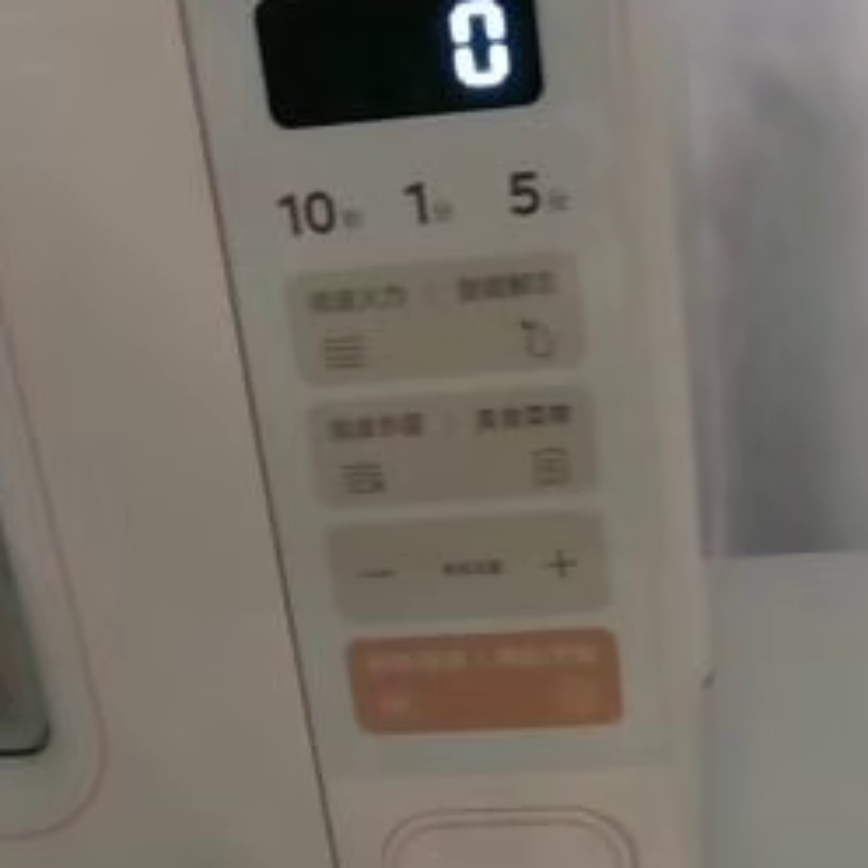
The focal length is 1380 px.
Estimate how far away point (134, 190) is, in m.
0.269
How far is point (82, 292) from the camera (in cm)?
27.8
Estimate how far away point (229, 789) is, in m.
0.314
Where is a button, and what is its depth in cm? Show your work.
Pixel: (488, 862)
Endpoints: (386, 862), (635, 862)
Apparent span = 635 − 386 = 249 px
Real span ≈ 5.7 cm
Depth = focal length × real span / apparent span = 1380 × 5.7 / 249 = 31.6 cm
